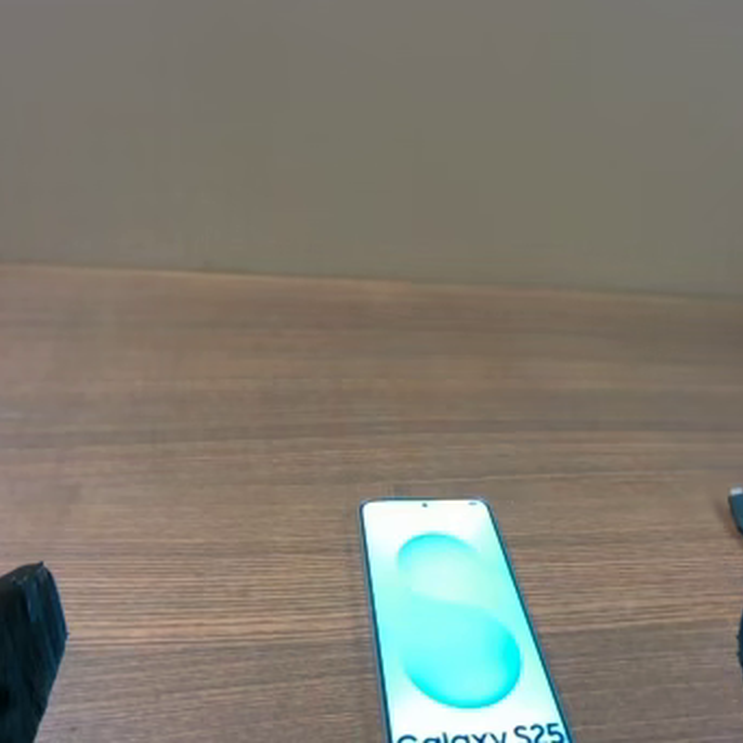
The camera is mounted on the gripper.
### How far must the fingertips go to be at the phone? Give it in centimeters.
about 21.6 cm

